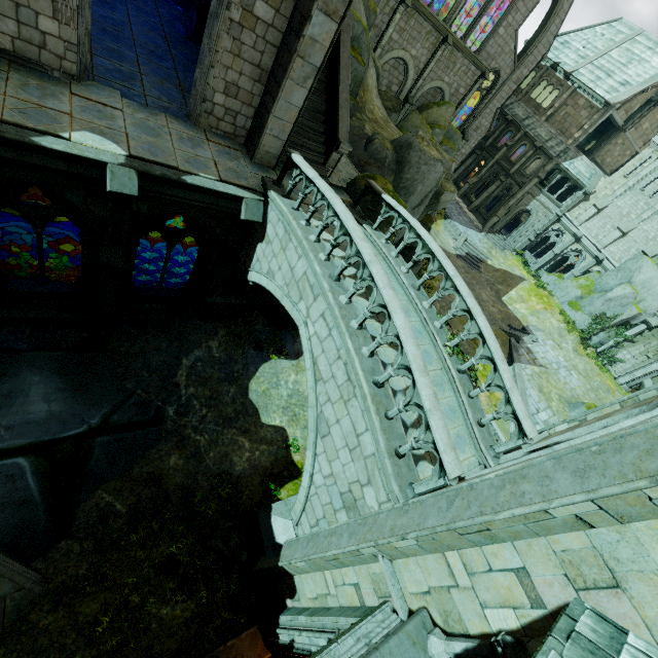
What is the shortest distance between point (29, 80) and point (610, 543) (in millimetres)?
12984

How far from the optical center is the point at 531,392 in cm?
2198

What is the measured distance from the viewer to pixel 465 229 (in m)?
35.8

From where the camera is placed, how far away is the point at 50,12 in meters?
7.09

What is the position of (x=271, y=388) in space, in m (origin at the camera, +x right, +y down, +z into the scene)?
(-2.33, 2.41, 13.42)

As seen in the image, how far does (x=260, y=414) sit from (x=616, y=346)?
1454 inches

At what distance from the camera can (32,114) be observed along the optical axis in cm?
684

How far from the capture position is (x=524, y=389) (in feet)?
71.2

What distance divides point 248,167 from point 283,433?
9294 millimetres

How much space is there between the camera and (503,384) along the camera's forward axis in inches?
302

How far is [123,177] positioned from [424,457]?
30.0 ft

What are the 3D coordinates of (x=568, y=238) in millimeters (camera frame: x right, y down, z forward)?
(26043, -9913, 35844)

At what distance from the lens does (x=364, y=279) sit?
6.93 meters

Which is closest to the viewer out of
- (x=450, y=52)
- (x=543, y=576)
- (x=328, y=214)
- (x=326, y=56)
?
(x=543, y=576)

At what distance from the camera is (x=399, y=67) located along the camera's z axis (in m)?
25.8

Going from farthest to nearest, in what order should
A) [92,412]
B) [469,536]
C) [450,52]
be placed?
[450,52] > [92,412] > [469,536]

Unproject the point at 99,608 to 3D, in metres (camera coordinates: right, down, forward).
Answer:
(-5.25, 6.38, 7.52)

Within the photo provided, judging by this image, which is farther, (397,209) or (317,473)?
(397,209)

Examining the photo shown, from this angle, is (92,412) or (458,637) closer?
(458,637)

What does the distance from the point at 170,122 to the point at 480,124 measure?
3439cm

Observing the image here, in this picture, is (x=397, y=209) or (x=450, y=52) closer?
(x=397, y=209)

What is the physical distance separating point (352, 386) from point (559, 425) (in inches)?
297

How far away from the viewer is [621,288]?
99.5ft
